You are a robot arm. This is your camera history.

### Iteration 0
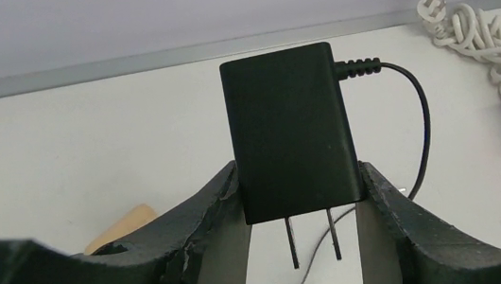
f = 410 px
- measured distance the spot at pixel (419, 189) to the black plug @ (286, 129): 346 millimeters

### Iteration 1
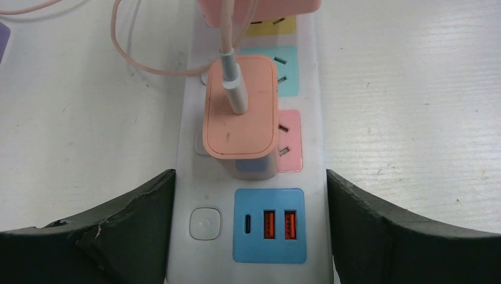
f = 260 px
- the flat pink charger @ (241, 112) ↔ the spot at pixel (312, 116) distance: 49 millimeters
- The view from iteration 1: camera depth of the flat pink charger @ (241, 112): 103 millimeters
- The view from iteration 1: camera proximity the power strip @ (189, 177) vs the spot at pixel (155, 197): the spot at pixel (155, 197)
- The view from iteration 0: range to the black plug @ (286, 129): 124 millimeters
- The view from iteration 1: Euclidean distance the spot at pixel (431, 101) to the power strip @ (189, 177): 155 millimeters
